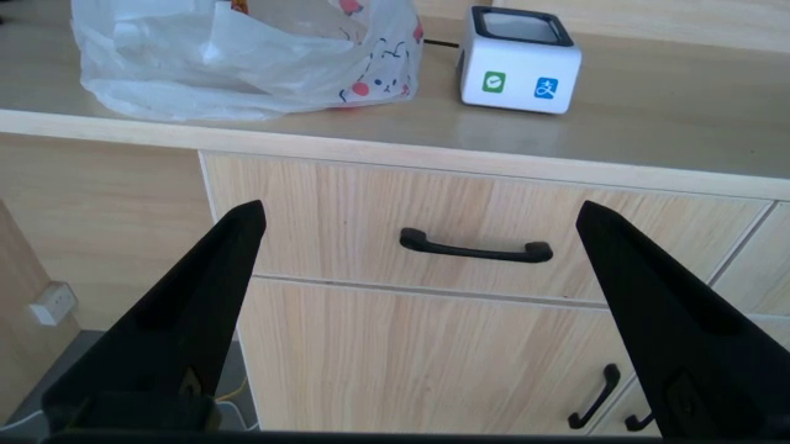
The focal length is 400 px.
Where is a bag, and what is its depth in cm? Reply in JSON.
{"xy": [190, 59], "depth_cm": 26.0}
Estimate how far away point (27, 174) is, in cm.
84.8
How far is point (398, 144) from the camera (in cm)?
29.4
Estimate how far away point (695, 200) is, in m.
0.322
